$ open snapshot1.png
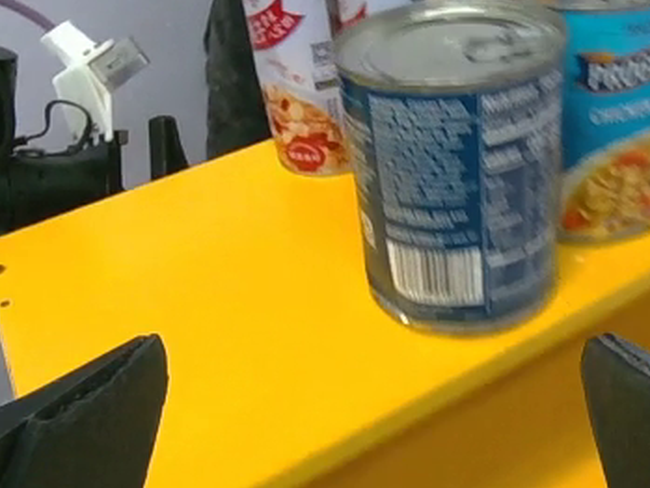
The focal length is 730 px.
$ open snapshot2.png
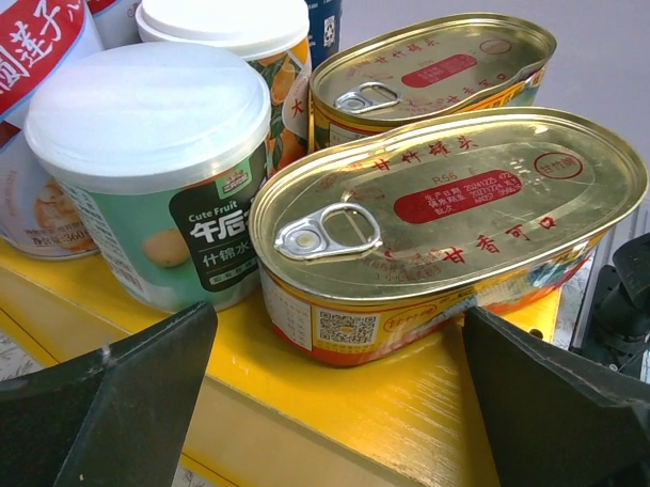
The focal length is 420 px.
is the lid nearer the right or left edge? left
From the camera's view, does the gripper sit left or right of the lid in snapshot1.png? left
